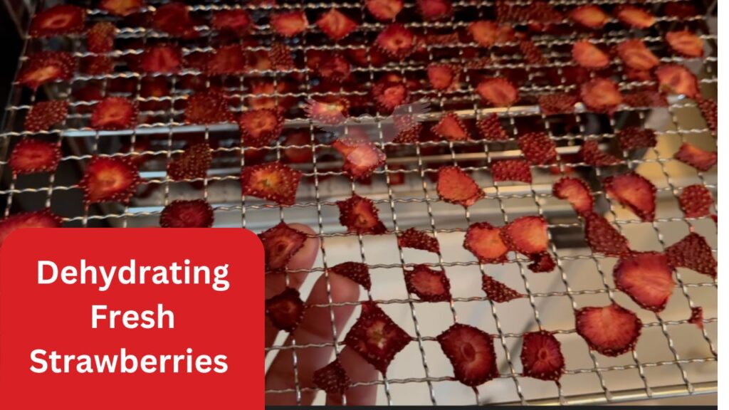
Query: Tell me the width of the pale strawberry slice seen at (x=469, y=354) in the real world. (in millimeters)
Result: Looks like 25 mm.
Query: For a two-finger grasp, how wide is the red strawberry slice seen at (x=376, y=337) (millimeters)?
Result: 24 mm wide.
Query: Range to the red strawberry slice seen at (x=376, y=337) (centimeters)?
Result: Roughly 38.8 cm from the viewpoint.
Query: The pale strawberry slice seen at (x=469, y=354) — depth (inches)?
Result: I'd estimate 15.2 in.
